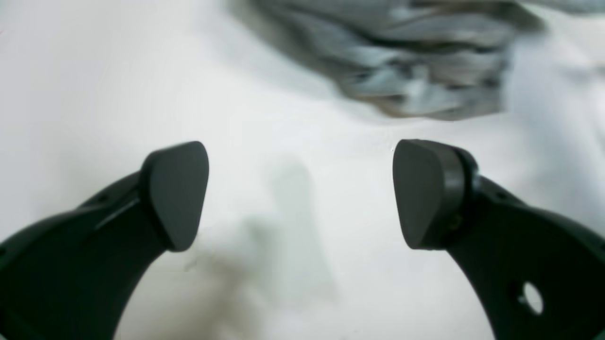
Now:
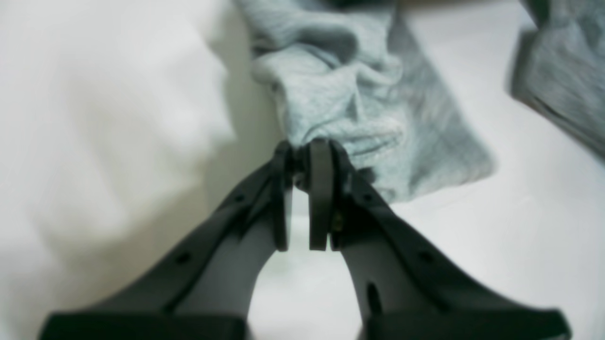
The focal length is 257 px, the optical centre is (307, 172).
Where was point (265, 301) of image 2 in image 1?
[262, 184]
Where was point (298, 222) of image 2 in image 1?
[290, 130]
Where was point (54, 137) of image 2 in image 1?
[107, 71]
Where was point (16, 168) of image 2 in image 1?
[73, 92]
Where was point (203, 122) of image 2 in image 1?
[224, 63]
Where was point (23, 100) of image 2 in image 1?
[85, 46]
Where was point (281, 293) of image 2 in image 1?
[275, 178]
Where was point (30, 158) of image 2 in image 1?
[85, 85]
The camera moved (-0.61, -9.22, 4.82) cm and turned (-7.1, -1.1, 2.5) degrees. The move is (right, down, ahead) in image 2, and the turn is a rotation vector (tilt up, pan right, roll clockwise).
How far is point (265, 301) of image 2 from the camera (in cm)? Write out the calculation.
Same point in image 1: (262, 184)
Lens distortion: small
Corrected for the turn = (262, 184) rotated by (7.1, 1.1, -2.5) degrees = (267, 154)
Parallax in y = 154 - 301 = -147 px
Pixels from centre = 154 - 172 = -18 px
Depth = (focal length × move down - pixels from centre × move ahead) / parallax = (257 × (-9.22) - (-18) × 4.82) / (-147) = (-2369.54 - (-86.76)) / (-147) = -2282.78 / (-147) = 15.5 cm
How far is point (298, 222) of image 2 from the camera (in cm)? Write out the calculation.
Same point in image 1: (290, 130)
Lens distortion: small
Corrected for the turn = (290, 130) rotated by (7.1, 1.1, -2.5) degrees = (292, 97)
Parallax in y = 97 - 222 = -125 px
Pixels from centre = 97 - 172 = -75 px
Depth = (focal length × move down - pixels from centre × move ahead) / parallax = (257 × (-9.22) - (-75) × 4.82) / (-125) = (-2369.54 - (-361.5)) / (-125) = -2008.04 / (-125) = 16.1 cm
